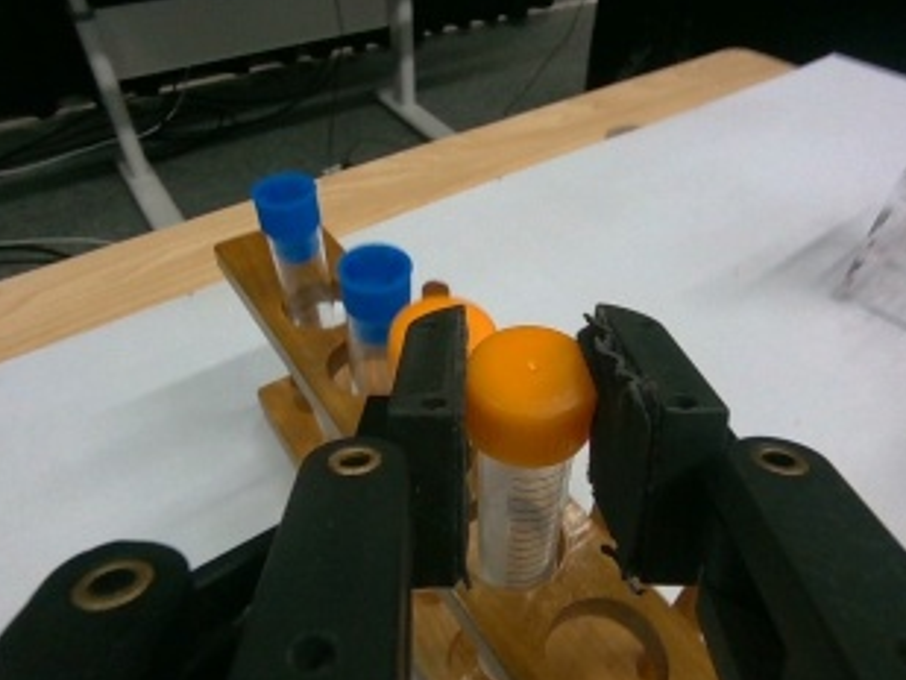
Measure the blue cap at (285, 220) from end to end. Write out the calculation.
Real span ≈ 2.2 cm
Opposite edges: (285, 174), (285, 259)
Span in pixels = 259 − 174 = 85 px
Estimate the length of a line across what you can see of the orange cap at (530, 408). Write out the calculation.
Real span ≈ 1.9 cm
Opposite edges: (530, 326), (530, 464)
Span in pixels = 464 − 326 = 138 px
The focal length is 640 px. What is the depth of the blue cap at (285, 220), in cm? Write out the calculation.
Distance from the camera = focal length × real span / span in pixels = 640 × 2.2 / 85 = 16.6 cm
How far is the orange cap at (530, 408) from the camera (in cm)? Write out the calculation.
Distance from the camera = focal length × real span / span in pixels = 640 × 1.9 / 138 = 8.8 cm
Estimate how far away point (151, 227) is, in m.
1.397
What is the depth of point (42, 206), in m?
1.463
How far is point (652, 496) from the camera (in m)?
0.074
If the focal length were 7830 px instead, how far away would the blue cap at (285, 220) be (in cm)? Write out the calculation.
Distance from the camera = focal length × real span / span in pixels = 7830 × 2.2 / 85 = 202.7 cm
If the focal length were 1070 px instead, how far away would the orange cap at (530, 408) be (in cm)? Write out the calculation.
Distance from the camera = focal length × real span / span in pixels = 1070 × 1.9 / 138 = 14.7 cm
